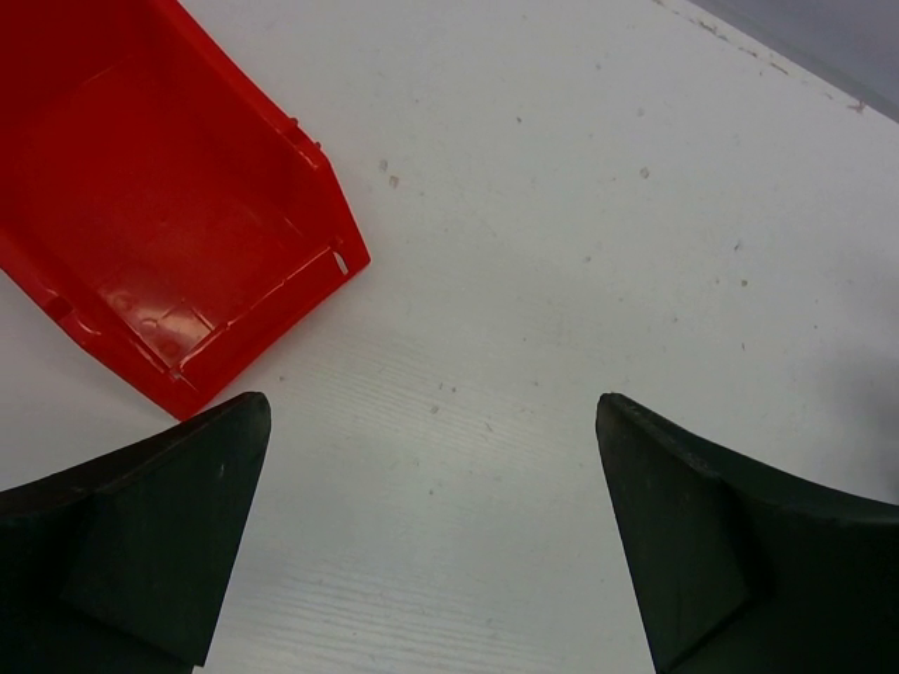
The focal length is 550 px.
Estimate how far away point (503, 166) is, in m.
0.355
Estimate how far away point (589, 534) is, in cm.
33.1
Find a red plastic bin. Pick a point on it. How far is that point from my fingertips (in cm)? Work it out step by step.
Where the fingertips would meet: at (428, 431), depth ≈ 14.8 cm
Red plastic bin: at (153, 212), depth ≈ 28.4 cm
Ahead = object depth − fingertip depth = 28.4 − 14.8 = 13.6 cm
Right of the fingertips ≈ -15.1 cm
Down from the fingertips ≈ -9.2 cm
Total distance = √(ahead² + right² + down²) = √(13.6² + (-15.1)² + (-9.2)²) = 22.3 cm
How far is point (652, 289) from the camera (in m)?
0.374
